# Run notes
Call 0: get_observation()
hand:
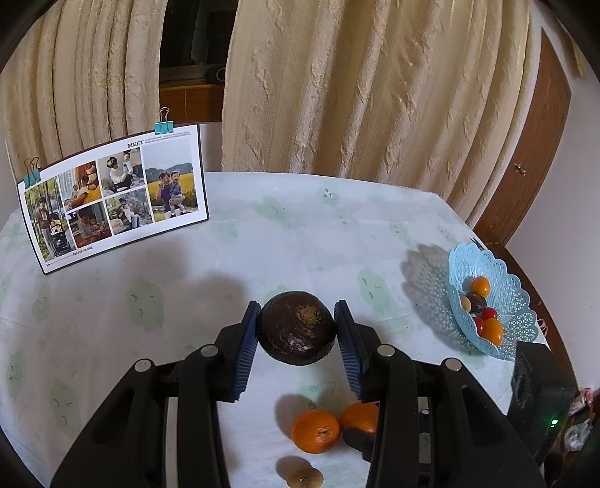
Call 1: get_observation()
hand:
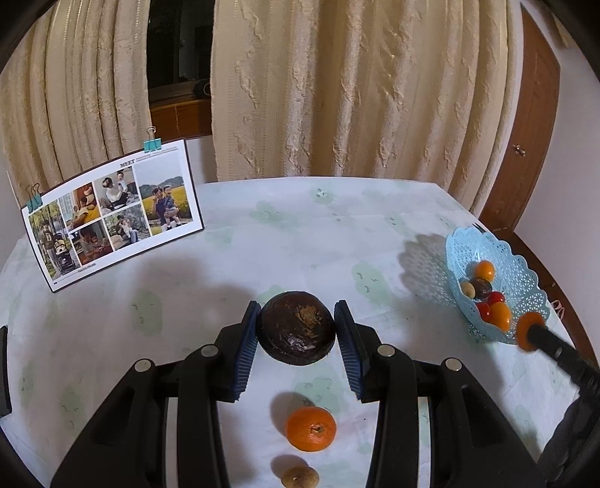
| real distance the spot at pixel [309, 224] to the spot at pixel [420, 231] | 20.1 cm |
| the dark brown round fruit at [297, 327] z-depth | 10.2 cm |
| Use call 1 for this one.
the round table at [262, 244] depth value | 31.5 cm |
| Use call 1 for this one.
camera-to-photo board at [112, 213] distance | 24.0 cm |
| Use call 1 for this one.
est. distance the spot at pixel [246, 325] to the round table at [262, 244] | 22.4 cm |
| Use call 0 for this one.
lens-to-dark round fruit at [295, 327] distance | 10.3 cm |
